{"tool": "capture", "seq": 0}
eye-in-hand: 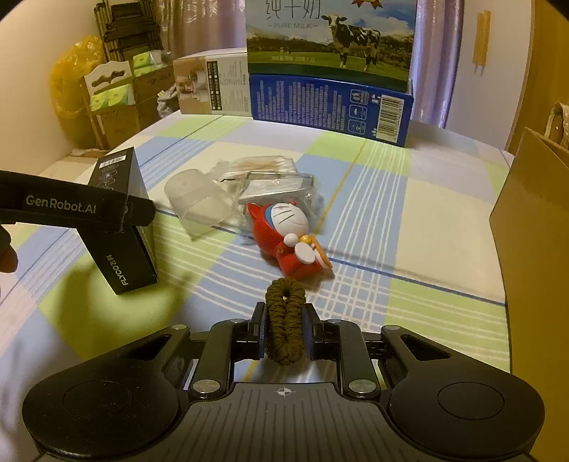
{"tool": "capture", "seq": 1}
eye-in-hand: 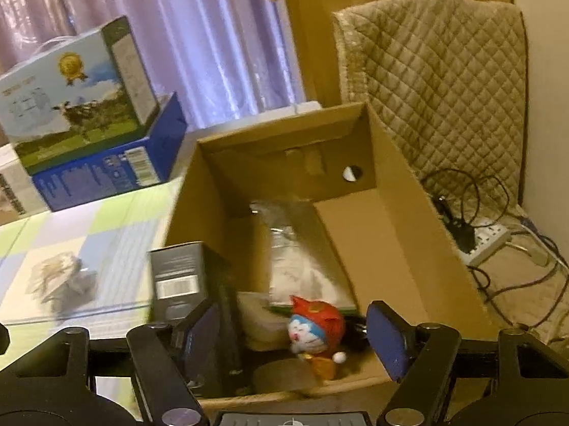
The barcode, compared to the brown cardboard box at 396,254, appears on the left side in the image.
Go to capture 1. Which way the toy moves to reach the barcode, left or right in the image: left.
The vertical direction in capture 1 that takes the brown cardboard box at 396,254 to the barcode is up.
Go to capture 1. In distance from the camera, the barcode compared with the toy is farther.
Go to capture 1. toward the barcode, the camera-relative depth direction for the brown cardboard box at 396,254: farther
